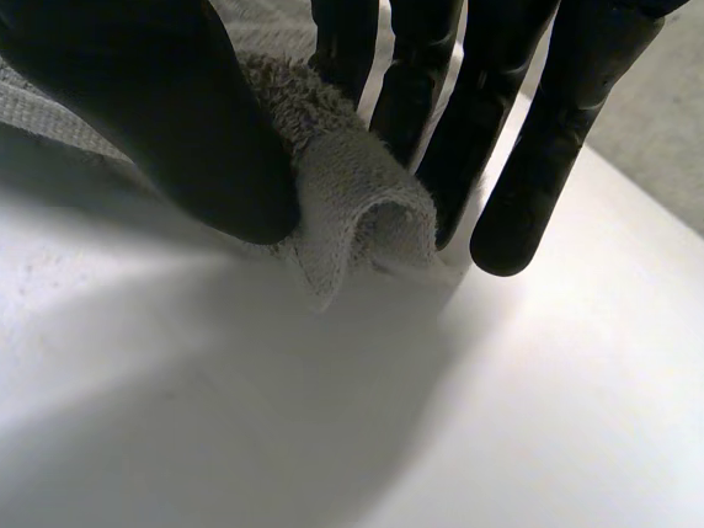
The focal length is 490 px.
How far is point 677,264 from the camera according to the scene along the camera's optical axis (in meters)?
0.408

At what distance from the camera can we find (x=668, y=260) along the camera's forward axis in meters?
0.405

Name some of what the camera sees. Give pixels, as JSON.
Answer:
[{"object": "bench", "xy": [518, 438]}]

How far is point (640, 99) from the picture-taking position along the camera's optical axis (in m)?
0.505

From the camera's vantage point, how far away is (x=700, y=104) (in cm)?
47.5

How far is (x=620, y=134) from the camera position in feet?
1.722

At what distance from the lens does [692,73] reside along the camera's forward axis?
1.553 ft

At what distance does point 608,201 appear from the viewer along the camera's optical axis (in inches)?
17.16

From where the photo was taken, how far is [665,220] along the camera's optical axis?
0.467m

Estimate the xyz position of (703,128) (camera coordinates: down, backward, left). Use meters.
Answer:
(-0.136, -0.479, -0.352)
